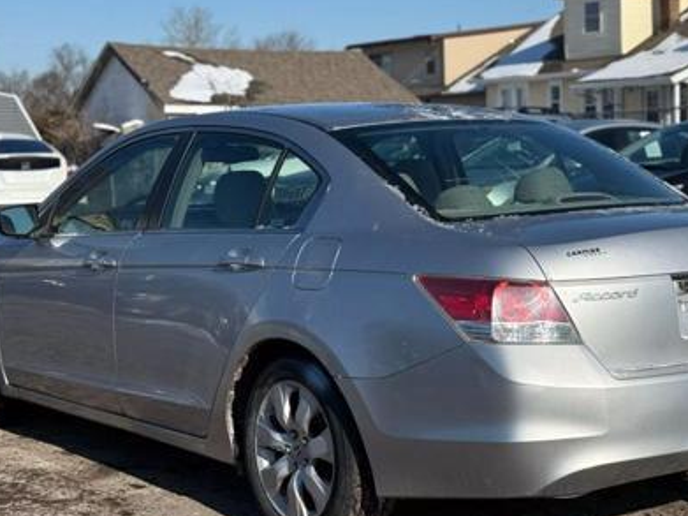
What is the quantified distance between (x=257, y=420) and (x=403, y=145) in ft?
3.91

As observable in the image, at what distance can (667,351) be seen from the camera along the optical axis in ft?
14.7

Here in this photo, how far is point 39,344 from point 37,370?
136 millimetres

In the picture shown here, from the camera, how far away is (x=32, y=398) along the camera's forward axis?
6.72 metres

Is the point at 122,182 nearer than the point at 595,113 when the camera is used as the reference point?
Yes

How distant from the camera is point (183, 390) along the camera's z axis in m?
5.47

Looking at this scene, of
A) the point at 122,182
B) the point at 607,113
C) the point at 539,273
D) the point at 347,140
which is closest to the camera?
the point at 539,273

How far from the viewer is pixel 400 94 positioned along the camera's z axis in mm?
49801

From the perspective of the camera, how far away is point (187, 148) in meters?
5.89

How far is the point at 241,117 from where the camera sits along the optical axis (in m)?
5.75

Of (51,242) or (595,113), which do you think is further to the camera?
(595,113)

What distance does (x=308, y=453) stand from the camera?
16.1ft

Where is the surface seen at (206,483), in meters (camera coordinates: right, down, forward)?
(-0.61, 0.99, 6.03)

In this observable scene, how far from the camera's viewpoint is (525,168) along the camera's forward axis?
5.27 meters

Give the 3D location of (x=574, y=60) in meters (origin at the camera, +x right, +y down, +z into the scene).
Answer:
(7.54, -6.44, 44.09)

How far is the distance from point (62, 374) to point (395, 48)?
56687mm

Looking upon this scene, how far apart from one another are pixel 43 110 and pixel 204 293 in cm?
5314

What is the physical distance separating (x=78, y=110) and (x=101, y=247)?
49.7m

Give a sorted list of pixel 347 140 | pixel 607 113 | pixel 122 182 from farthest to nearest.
pixel 607 113
pixel 122 182
pixel 347 140

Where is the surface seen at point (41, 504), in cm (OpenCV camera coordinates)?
(-127, 103, 574)

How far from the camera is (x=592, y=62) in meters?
43.2

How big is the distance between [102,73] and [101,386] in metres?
47.8
